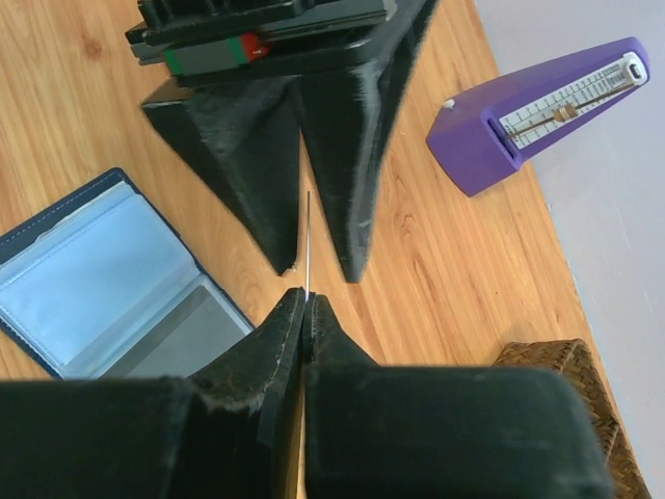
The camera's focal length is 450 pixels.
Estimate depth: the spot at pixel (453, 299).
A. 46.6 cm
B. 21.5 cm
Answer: A. 46.6 cm
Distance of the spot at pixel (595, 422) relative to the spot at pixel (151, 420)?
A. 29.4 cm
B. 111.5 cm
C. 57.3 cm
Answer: C. 57.3 cm
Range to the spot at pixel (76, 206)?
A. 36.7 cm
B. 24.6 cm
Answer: B. 24.6 cm
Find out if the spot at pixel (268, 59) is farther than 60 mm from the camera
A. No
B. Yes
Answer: B. Yes
